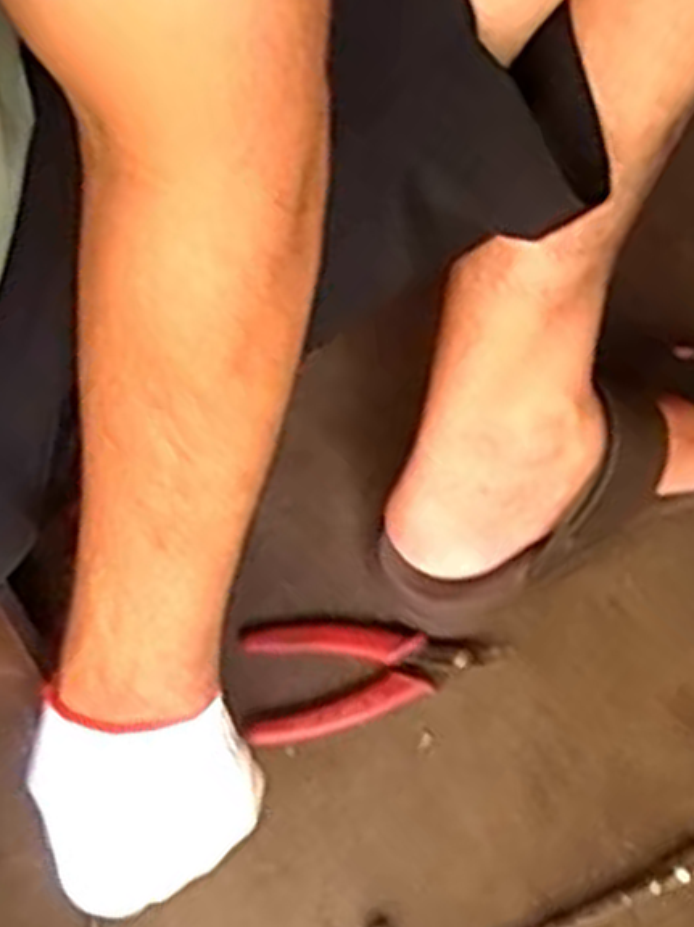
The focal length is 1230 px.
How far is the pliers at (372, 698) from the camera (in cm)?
61.6
